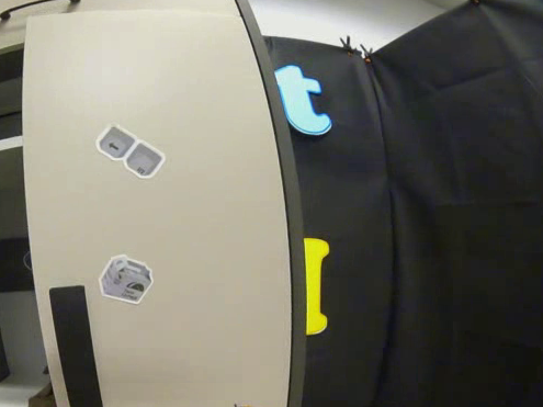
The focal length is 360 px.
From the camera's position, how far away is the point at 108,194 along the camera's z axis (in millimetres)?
300

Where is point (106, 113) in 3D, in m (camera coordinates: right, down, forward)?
(-0.153, -0.107, 0.310)

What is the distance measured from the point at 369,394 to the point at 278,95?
1212 mm

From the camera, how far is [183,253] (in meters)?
0.321

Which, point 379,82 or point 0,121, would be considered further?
point 379,82

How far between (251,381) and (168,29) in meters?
0.456

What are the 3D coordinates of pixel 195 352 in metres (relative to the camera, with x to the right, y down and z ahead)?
(-0.068, 0.167, 0.313)

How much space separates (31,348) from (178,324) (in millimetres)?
478

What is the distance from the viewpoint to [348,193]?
1.142 metres

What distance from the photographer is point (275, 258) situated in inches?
14.22

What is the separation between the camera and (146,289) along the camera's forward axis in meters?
0.301

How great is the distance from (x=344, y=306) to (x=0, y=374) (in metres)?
1.001

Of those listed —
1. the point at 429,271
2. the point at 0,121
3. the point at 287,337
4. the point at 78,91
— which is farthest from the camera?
the point at 429,271

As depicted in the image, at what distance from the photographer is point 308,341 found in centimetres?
104.1

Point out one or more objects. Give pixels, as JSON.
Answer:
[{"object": "black handle", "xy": [75, 353]}]

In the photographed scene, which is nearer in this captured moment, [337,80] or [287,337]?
[287,337]

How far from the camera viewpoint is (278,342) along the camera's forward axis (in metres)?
0.351

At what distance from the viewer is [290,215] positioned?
1.222ft
